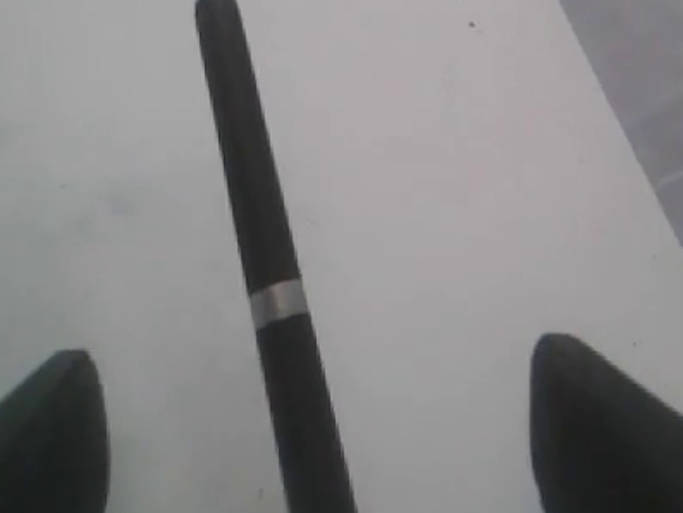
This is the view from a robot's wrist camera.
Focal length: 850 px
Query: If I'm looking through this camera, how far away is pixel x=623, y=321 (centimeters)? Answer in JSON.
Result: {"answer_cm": 29.9}
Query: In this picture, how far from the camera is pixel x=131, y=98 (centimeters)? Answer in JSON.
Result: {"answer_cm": 18.2}
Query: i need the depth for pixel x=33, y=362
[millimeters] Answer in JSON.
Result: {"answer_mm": 144}
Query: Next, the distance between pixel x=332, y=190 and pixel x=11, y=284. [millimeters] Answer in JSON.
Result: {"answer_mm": 92}
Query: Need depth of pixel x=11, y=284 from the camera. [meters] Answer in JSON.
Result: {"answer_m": 0.147}
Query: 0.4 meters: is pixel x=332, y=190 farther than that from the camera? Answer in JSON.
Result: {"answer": false}
